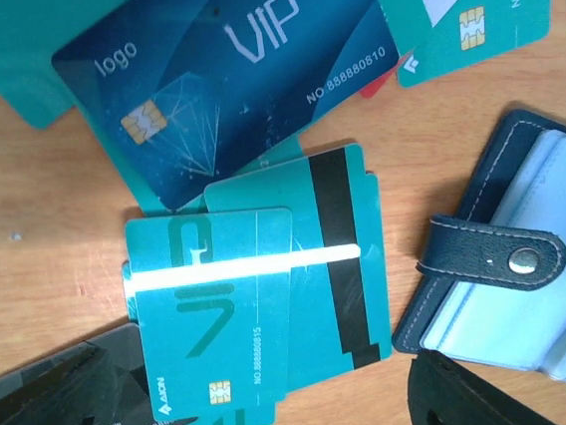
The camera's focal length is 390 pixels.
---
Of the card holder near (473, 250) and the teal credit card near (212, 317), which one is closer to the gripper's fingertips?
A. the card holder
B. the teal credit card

B

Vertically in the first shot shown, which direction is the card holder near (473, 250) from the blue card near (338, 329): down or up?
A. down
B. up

B

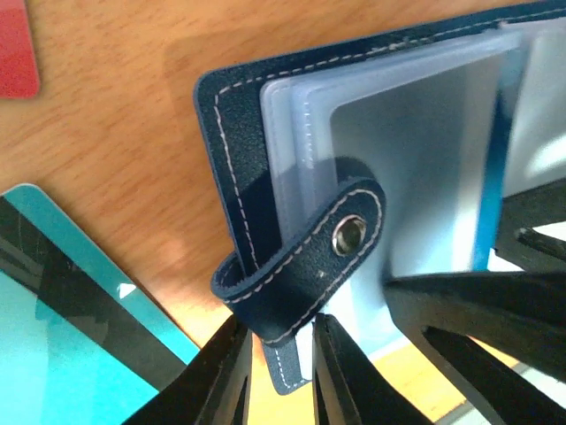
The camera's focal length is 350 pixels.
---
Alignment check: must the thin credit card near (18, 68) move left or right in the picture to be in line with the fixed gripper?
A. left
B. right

B

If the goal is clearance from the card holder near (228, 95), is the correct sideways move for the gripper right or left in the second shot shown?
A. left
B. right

B

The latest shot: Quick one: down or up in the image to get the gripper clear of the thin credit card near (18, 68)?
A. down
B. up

A

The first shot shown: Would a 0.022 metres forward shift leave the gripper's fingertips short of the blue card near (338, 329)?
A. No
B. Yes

B

